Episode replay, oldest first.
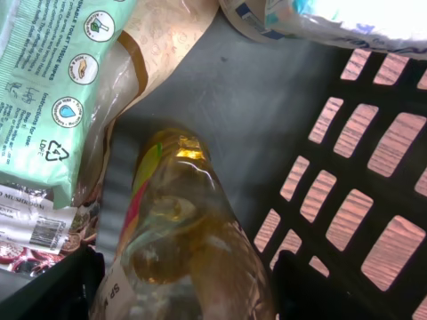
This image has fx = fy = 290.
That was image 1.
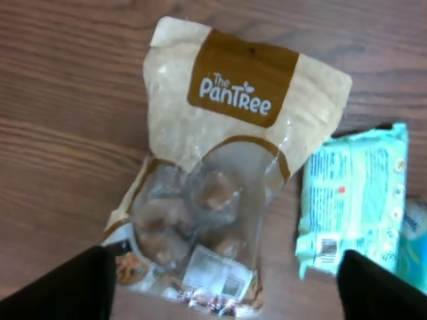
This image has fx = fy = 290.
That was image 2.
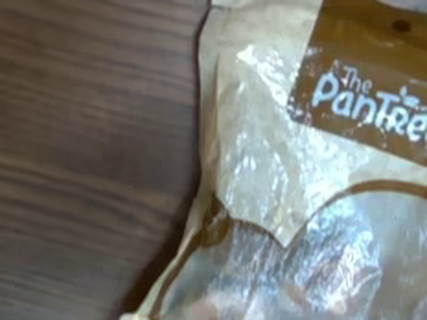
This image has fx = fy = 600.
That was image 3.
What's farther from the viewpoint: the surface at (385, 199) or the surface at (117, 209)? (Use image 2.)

surface at (117, 209)

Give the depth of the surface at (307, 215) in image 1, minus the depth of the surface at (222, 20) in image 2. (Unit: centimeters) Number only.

-6.9

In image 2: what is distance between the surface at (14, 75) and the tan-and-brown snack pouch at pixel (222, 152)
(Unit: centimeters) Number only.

19.3

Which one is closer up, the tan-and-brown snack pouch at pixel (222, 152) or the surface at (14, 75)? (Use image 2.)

tan-and-brown snack pouch at pixel (222, 152)

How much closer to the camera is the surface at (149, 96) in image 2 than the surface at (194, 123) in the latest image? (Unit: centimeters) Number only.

4.5

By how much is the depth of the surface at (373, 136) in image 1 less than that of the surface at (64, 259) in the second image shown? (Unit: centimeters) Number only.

14.2

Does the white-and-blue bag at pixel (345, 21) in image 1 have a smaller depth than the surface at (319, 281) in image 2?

yes

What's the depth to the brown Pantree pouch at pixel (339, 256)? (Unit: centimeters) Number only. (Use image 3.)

24.2

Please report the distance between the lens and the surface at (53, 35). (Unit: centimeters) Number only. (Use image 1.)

11.2

